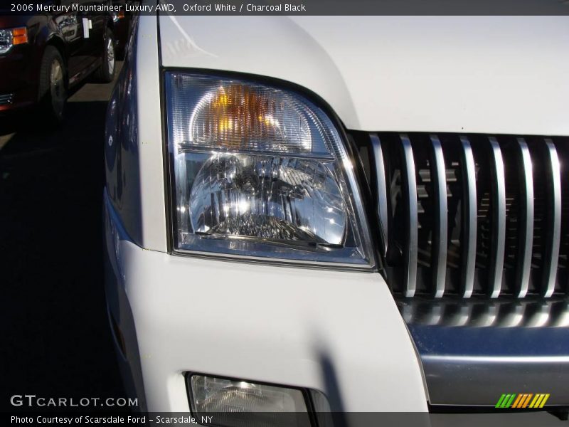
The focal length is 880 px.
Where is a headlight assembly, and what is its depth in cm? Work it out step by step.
Position in the image: (260, 174)
Opposite edges: (165, 85), (371, 265)
Size in pixels = √((371 − 165)² + (265 − 85)²) = 274 px
True size ≈ 42.6 cm
Depth = focal length × true size ÷ size in pixels = 880 × 42.6 ÷ 274 = 136.8 cm
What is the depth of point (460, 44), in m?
1.39
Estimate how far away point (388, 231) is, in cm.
141.2
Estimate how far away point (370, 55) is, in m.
1.36
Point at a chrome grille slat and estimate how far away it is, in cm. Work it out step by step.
Position in the image: (410, 218)
Opposite edges: (405, 135), (411, 296)
Size in pixels = √((411 − 405)² + (296 − 135)²) = 161 px
True size ≈ 25.3 cm
Depth = focal length × true size ÷ size in pixels = 880 × 25.3 ÷ 161 = 138.3 cm
